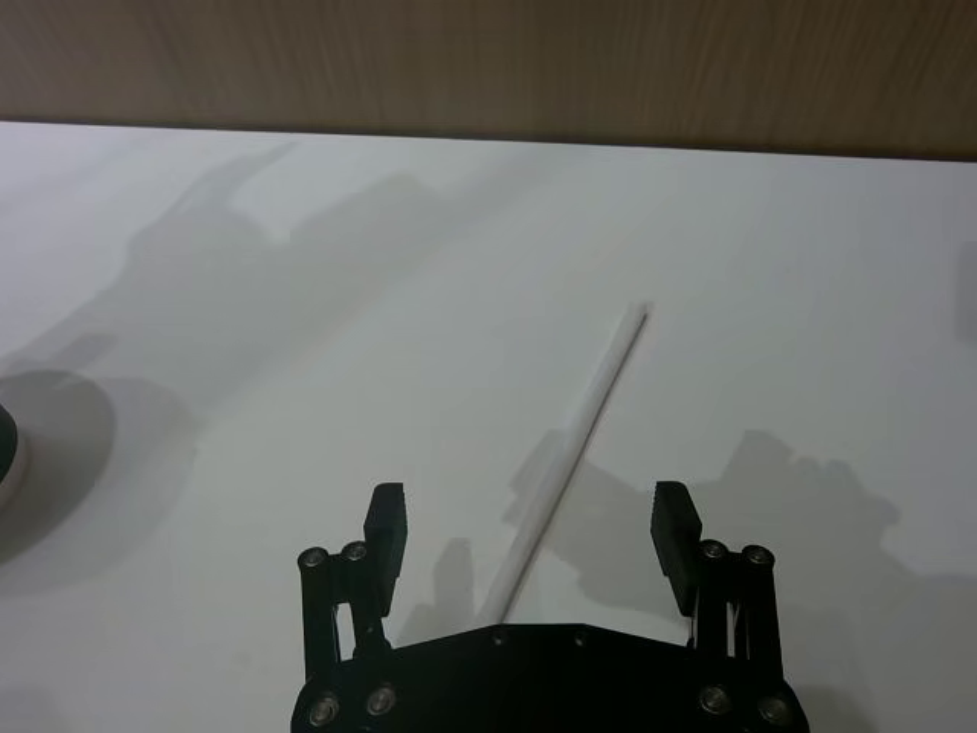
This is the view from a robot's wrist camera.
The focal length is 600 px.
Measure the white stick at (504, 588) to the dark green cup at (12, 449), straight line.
~19.7 cm
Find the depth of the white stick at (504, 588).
~20.1 cm
